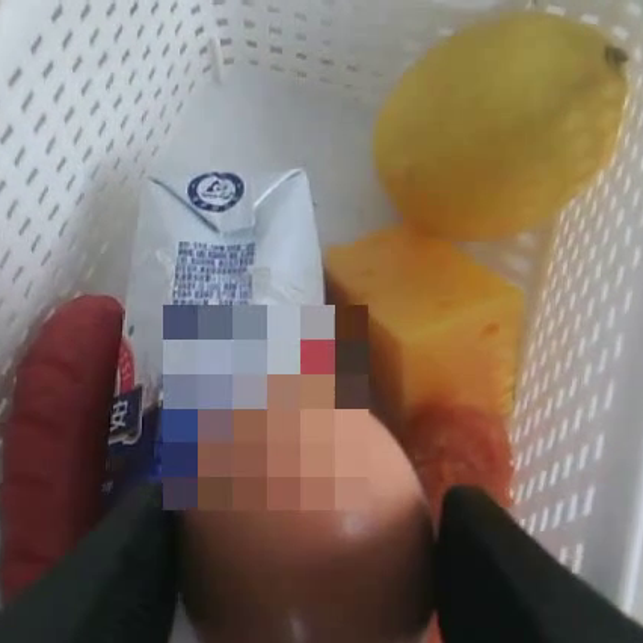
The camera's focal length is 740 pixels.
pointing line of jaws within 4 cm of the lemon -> no
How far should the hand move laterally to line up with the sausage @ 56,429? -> 5.9 cm to the left
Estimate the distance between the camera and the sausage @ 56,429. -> 17.7 cm
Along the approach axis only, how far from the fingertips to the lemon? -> 8.7 cm
